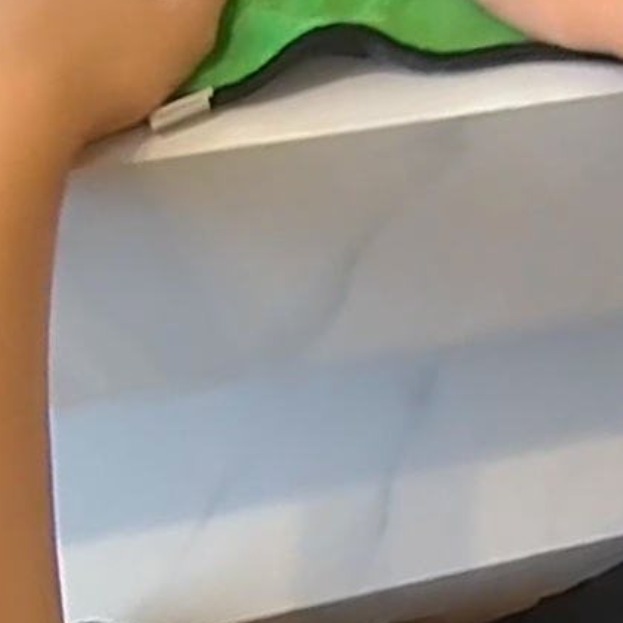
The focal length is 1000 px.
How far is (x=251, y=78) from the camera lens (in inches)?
13.75

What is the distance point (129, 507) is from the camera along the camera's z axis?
725mm

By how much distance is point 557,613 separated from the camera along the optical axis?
77.0 centimetres

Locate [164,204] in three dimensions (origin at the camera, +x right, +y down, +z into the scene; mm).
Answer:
(-50, -37, 362)

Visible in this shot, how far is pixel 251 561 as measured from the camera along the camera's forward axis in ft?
2.39

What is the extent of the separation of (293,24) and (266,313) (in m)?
0.13

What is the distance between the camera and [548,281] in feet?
2.61

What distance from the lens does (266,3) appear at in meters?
0.37

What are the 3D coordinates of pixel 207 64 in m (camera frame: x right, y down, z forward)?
(-0.035, -0.086, 0.356)

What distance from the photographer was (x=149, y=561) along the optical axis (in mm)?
721

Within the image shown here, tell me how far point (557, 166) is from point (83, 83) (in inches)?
21.29

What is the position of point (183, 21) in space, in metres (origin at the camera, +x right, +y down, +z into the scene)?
(-0.042, -0.099, 0.354)

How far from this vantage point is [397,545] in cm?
72.5

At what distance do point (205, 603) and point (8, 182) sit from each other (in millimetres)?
490

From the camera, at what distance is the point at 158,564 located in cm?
72.2
